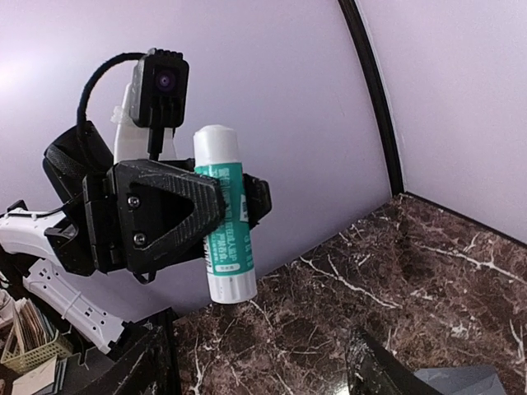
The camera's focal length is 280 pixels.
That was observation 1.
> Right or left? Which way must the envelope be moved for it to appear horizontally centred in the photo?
right
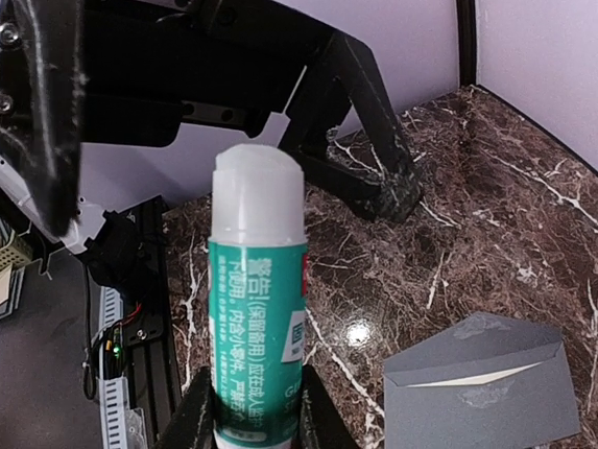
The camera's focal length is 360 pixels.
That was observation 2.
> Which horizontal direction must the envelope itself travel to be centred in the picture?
left
